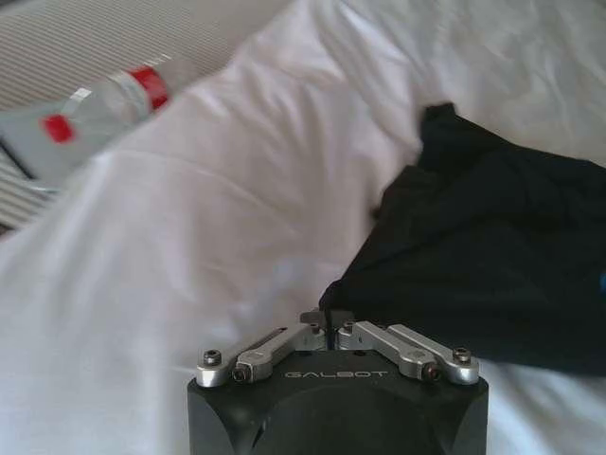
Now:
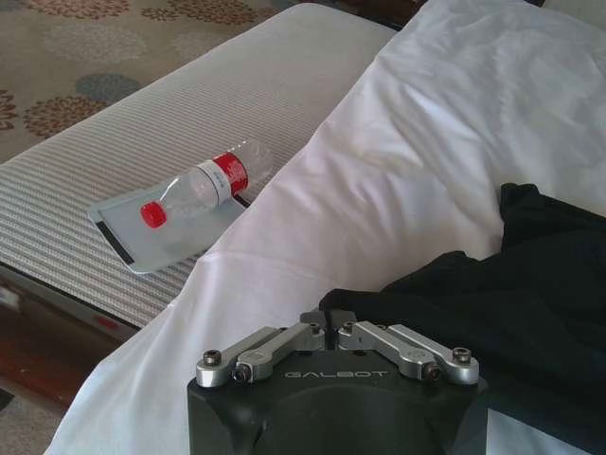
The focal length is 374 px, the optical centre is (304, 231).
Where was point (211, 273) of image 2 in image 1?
[99, 170]
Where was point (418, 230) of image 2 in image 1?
[333, 143]
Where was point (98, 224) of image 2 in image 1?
out of view
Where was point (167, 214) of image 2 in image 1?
[74, 129]
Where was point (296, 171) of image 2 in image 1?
[211, 79]
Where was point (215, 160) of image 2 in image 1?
[131, 73]
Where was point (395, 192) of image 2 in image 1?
[312, 104]
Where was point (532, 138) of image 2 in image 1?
[461, 67]
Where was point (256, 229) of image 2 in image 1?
[155, 130]
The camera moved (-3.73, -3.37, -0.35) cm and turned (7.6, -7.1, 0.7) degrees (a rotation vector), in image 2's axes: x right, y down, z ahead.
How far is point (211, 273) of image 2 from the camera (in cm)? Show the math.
Same point in image 1: (99, 170)
Lens distortion: small
Corrected for the turn = (99, 170) rotated by (-7.6, 7.1, -0.7) degrees = (157, 224)
Disparity in x = 157 - 211 = -54 px
Pixels from centre = 157 - 304 = -147 px
Depth = (focal length × move right - pixels from centre × move ahead) / disparity = (374 × (-3.73) - (-147) × (-0.35)) / (-54) = (-1395.02 - 51.45) / (-54) = -1446.47 / (-54) = 26.8 cm
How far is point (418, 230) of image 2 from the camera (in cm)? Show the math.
Same point in image 1: (333, 143)
Lens distortion: small
Corrected for the turn = (333, 143) rotated by (-7.6, 7.1, -0.7) degrees = (378, 192)
Disparity in x = 378 - 418 = -40 px
Pixels from centre = 378 - 304 = 74 px
Depth = (focal length × move right - pixels from centre × move ahead) / disparity = (374 × (-3.73) - 74 × (-0.35)) / (-40) = (-1395.02 - (-25.9)) / (-40) = -1369.12 / (-40) = 34.2 cm
